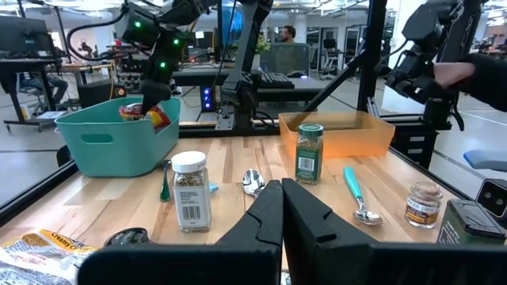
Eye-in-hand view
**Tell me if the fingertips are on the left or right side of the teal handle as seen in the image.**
left

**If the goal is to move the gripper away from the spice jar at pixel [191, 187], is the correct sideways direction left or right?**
right

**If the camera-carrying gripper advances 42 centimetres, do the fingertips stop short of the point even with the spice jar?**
no

